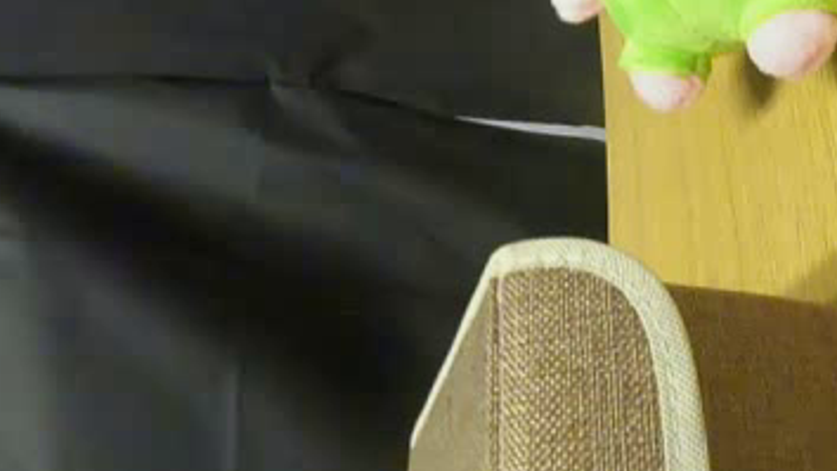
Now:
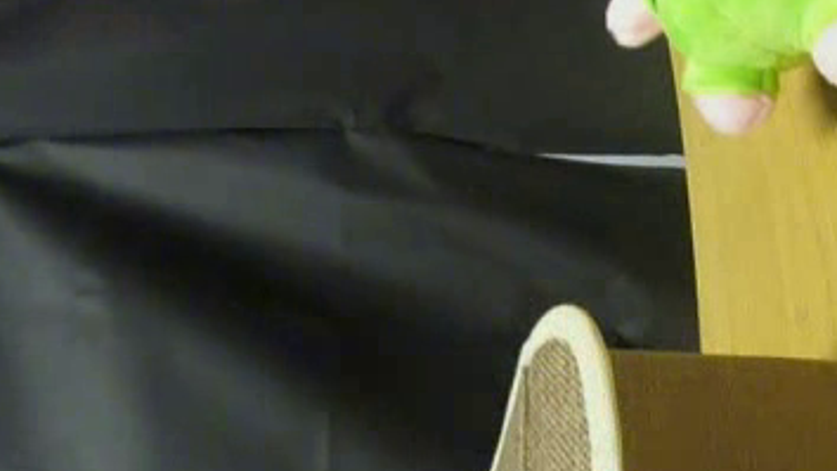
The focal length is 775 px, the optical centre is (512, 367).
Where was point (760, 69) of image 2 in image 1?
[694, 53]
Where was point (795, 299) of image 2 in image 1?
[707, 265]
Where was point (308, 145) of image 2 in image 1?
[230, 97]
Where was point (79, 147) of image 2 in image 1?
[2, 90]
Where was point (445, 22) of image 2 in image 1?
out of view
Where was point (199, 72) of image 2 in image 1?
[130, 19]
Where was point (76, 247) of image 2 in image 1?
out of view
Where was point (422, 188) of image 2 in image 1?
[339, 144]
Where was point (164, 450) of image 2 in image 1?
[72, 396]
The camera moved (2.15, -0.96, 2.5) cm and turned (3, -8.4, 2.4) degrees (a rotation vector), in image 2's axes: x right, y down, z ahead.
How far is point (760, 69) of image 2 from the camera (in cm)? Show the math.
Same point in image 1: (694, 53)
Lens distortion: too large to triangulate
Depth ≈ 31.1 cm
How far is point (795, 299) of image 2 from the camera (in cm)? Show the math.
Same point in image 1: (707, 265)
Lens distortion: too large to triangulate
Depth ≈ 44.7 cm
